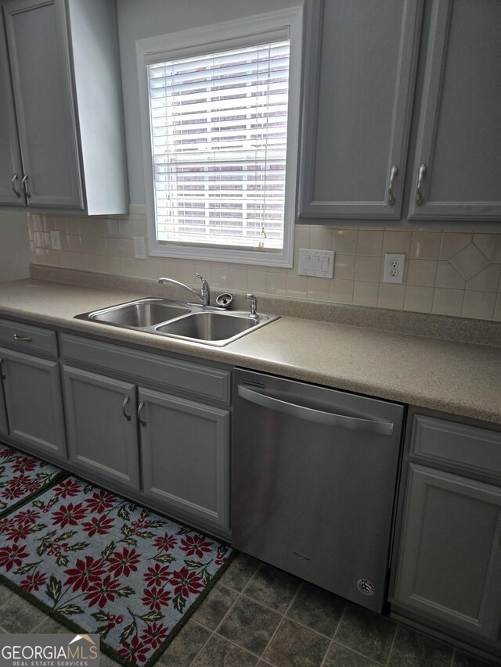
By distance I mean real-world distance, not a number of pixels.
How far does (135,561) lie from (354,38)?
6.97ft

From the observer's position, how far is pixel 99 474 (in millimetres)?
2236

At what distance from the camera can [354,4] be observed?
1.47 metres

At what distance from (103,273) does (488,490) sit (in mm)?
2300

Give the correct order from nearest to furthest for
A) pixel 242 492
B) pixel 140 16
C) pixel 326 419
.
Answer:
pixel 326 419
pixel 242 492
pixel 140 16

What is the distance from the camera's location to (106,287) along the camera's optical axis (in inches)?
107

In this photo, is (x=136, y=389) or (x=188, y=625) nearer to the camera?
(x=188, y=625)

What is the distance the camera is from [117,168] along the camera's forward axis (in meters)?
2.45

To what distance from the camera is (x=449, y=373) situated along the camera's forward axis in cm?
149

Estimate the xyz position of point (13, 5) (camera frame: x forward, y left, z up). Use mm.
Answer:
(2215, 1168, 1617)

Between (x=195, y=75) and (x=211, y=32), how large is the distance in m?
0.20

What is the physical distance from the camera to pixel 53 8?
6.91ft

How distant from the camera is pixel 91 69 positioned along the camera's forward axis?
2.21 m

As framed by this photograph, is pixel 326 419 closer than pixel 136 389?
Yes

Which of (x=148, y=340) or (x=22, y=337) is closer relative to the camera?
(x=148, y=340)

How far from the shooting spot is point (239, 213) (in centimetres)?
226

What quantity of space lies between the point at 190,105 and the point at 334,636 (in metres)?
2.36

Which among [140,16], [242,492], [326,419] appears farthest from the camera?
[140,16]

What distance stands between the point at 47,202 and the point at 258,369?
1.62 meters

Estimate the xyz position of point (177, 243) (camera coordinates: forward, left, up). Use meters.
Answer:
(2.48, 0.40, 0.50)

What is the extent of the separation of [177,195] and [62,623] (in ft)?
6.48

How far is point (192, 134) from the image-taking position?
2.28 m

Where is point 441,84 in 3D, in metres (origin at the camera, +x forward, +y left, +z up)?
(1.39, -0.59, 0.77)
